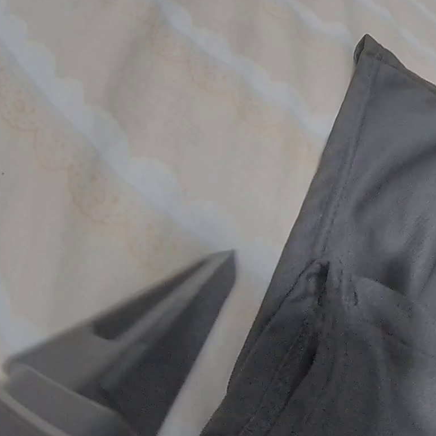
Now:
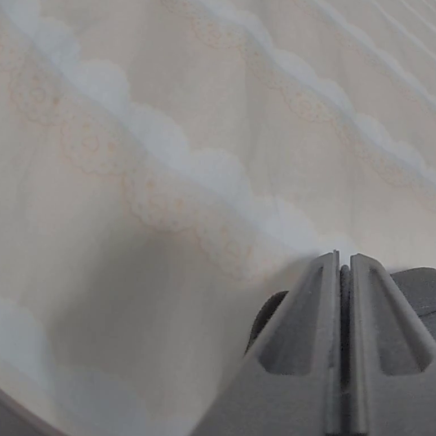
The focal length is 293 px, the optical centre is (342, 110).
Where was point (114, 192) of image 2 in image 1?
[291, 29]
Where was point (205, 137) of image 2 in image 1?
[326, 18]
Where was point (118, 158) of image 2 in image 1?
[291, 18]
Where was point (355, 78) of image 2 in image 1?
[397, 10]
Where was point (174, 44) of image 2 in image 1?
out of view
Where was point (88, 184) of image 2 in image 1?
[280, 24]
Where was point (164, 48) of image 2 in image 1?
out of view
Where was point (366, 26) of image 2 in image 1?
out of view
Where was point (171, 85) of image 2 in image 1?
out of view
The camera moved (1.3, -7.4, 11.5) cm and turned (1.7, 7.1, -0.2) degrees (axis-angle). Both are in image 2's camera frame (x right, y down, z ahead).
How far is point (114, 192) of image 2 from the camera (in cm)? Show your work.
Same point in image 1: (291, 29)
Lens distortion: too large to triangulate
Depth ≈ 7.5 cm
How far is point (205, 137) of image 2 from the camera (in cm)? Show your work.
Same point in image 1: (326, 18)
Lens distortion: too large to triangulate
Depth ≈ 10.4 cm
